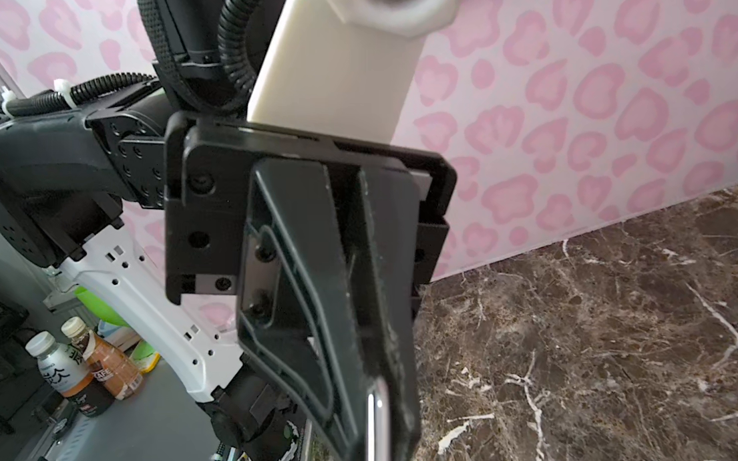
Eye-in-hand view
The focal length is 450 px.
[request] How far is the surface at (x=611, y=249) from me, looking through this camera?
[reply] 0.645 metres.
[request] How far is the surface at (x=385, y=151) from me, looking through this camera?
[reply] 0.161 metres.
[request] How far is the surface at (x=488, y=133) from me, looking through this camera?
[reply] 0.707 metres.
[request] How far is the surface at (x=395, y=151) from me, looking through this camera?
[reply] 0.165 metres.
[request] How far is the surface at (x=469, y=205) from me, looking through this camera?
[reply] 0.761 metres.
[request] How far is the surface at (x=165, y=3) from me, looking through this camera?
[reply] 0.197 metres.
